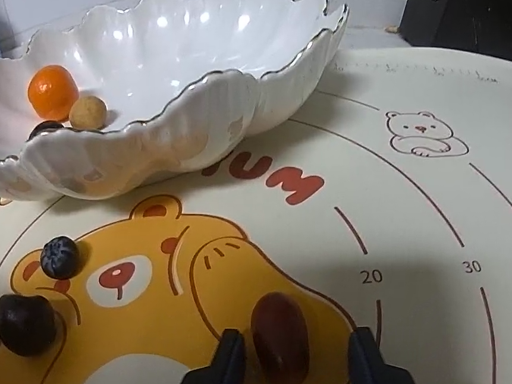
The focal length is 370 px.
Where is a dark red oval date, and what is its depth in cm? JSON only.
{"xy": [278, 327], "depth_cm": 11.9}
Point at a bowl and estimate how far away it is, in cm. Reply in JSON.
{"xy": [172, 70], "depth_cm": 28.2}
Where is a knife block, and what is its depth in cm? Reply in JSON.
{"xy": [483, 0], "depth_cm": 27.1}
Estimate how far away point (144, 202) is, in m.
0.182
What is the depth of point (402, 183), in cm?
19.2
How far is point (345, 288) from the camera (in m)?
0.148
